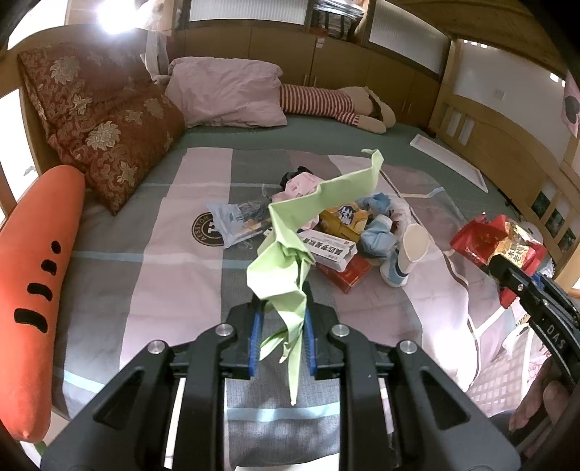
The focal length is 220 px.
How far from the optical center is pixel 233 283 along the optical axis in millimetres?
289

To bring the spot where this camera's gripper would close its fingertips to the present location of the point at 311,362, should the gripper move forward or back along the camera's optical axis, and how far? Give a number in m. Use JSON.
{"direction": "back", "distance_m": 0.067}

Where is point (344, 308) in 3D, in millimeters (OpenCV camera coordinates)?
(86, 100, 281)

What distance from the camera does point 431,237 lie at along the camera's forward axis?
0.413m

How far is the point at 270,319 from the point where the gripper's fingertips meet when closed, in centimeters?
14.6

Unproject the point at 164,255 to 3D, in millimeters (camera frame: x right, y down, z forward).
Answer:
(-174, 32, 300)

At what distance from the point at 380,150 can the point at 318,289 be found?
2.257 feet

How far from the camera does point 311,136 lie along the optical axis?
733mm

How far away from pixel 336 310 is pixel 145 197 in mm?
406

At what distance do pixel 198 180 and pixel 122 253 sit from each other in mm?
231

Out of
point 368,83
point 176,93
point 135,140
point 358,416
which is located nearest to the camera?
point 358,416

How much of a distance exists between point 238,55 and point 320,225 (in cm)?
118.7

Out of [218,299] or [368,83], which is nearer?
[218,299]

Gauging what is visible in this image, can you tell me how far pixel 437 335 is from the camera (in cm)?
24.8

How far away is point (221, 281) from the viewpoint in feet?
0.944

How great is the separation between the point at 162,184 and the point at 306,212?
0.419m

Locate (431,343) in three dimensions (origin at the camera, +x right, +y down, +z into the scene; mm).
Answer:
(219, 159, 240)

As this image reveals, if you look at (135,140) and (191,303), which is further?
(135,140)

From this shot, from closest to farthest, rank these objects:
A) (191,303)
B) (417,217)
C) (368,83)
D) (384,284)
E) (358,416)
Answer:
(358,416) < (191,303) < (384,284) < (417,217) < (368,83)

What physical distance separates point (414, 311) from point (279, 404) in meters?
0.234

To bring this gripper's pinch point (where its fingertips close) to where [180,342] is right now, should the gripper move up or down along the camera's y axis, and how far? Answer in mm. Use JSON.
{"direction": "down", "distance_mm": 90}

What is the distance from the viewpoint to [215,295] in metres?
0.270

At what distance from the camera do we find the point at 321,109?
91.9cm

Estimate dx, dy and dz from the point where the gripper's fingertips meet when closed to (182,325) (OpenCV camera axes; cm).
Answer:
(-11.8, 7.4, 10.3)

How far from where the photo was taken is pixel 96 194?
1.078 feet

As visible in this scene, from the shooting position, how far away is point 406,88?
3.750 ft
